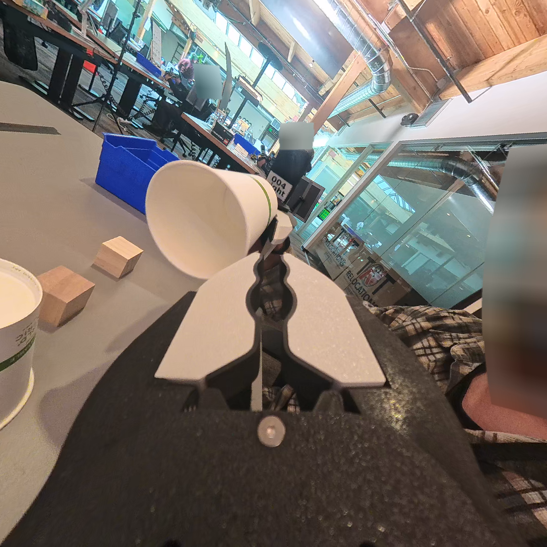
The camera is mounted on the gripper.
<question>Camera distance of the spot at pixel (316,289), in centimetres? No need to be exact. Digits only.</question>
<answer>10</answer>
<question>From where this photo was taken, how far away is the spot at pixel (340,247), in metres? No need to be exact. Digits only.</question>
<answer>3.90</answer>
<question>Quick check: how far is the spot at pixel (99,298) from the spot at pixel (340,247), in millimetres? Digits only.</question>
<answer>3881</answer>
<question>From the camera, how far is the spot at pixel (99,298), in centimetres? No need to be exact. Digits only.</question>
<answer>29</answer>
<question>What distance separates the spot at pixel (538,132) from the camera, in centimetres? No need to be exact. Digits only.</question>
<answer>184</answer>
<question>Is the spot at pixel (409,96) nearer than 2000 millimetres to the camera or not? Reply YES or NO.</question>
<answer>NO</answer>
